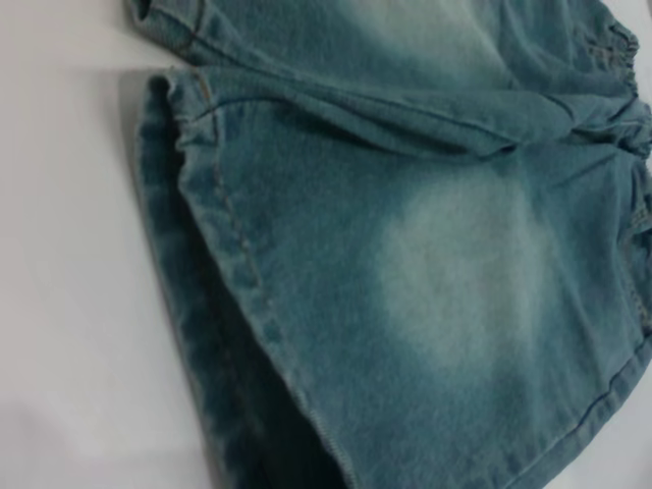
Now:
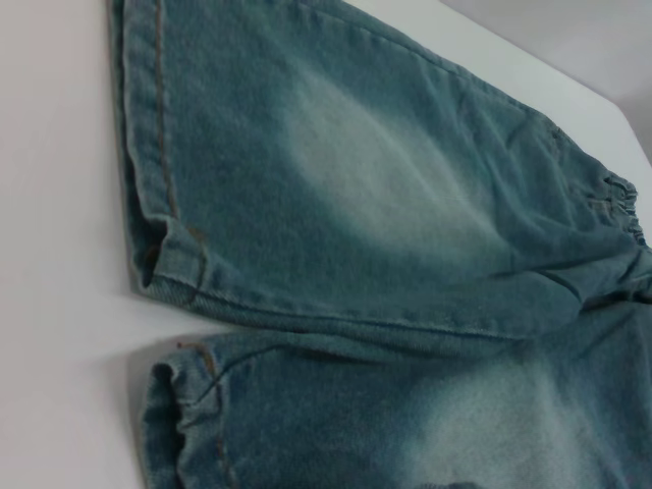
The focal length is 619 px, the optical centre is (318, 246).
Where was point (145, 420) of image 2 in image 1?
[140, 134]
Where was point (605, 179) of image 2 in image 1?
[610, 27]
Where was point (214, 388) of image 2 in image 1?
[210, 115]
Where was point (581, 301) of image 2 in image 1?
[573, 121]
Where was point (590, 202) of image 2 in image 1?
[591, 48]
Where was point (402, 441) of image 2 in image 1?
[383, 217]
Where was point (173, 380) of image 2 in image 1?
[170, 94]
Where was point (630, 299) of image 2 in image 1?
[615, 144]
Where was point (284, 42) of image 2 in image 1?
out of view
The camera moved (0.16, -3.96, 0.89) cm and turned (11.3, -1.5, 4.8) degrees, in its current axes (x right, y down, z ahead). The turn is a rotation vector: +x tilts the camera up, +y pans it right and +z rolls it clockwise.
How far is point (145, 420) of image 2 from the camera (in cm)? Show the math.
Match in image 1: (140, 134)
Lens distortion: small
Without the rotation = (140, 134) rotated by (-11.3, 1.5, -4.8) degrees = (156, 272)
Parallax in y = 272 − 420 = -148 px
Pixels from centre = 272 − 246 = 26 px
Depth = (focal length × move down − pixels from centre × move ahead) ÷ parallax = (619 × (-3.96) − 26 × 0.89) ÷ (-148) = (-2451.24 − 23.14) ÷ (-148) = -2474.38 ÷ (-148) = 16.7 cm
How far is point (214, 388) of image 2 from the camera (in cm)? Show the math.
Match in image 1: (210, 115)
Lens distortion: small
Without the rotation = (210, 115) rotated by (-11.3, 1.5, -4.8) degrees = (223, 248)
Parallax in y = 248 − 388 = -140 px
Pixels from centre = 248 − 246 = 2 px
Depth = (focal length × move down − pixels from centre × move ahead) ÷ parallax = (619 × (-3.96) − 2 × 0.89) ÷ (-140) = (-2451.24 − 1.78) ÷ (-140) = -2453.02 ÷ (-140) = 17.5 cm
